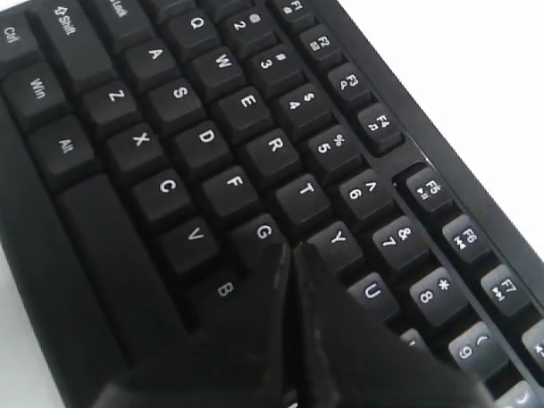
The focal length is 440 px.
- Left or right: which way must the jaws travel to line up with the keyboard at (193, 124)? Answer in a sentence.
- The answer is left.
- How far forward must the end effector still travel before its fingertips draw even with the keyboard (cm)? Round it. Tell me briefly.
- 5 cm.
- If I want the jaws centered on the keyboard vertically in the wrist view, how far up or down do I go (cm)? Round it. Tell me briefly.
- Target offset 4 cm up.
